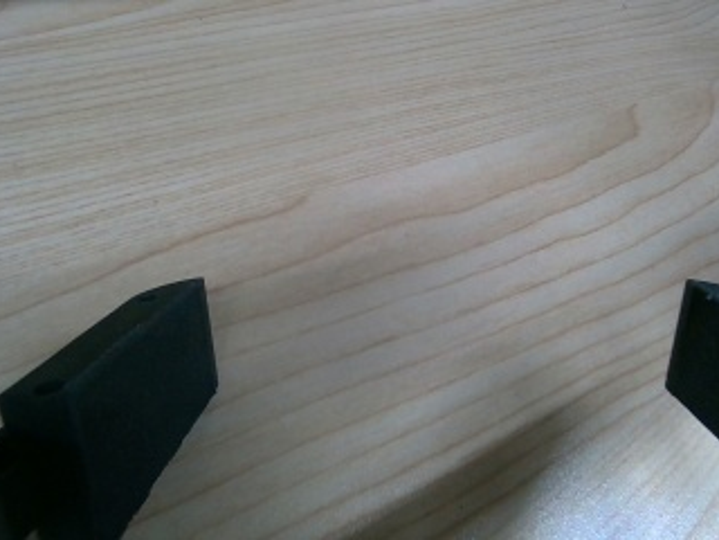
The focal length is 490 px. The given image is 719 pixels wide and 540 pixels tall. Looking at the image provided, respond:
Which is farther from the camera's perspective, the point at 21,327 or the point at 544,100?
the point at 544,100

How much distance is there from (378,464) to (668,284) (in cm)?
11.2

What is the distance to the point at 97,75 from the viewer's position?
146mm

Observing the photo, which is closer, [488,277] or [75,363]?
[75,363]

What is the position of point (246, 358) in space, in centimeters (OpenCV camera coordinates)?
(-2.5, 2.0, 11.2)

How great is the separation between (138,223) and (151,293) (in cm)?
4.7

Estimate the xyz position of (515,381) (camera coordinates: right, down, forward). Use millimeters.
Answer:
(40, 28, 122)

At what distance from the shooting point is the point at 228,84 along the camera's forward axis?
0.155 m

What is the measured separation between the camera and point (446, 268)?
13.6 centimetres

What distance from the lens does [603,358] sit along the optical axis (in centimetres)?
13.1

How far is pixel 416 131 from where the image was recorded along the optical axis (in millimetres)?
162

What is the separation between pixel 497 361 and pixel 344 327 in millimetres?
41

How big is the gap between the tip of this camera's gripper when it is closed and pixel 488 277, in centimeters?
3.3

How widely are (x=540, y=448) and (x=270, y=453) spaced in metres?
0.063

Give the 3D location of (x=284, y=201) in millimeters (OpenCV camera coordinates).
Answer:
(-21, -19, 137)

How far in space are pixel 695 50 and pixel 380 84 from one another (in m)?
0.177

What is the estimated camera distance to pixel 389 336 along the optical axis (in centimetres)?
12.2

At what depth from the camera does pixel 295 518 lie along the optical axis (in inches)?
3.83

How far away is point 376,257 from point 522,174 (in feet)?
0.214

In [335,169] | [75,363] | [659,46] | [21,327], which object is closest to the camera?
[75,363]

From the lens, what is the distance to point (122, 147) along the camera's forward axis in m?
0.135

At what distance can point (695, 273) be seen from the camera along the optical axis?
0.509 feet

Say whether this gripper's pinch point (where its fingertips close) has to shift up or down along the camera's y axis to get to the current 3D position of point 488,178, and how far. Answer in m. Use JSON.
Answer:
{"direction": "up", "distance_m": 0.036}

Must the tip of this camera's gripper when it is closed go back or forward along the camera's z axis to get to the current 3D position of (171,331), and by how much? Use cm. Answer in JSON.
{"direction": "back", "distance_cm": 3.4}

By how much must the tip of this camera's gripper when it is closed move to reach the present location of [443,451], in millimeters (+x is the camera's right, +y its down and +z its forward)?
(2, 35, -2)

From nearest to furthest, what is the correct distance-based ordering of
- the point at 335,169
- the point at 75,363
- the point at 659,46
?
1. the point at 75,363
2. the point at 335,169
3. the point at 659,46

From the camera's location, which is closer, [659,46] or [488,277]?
[488,277]
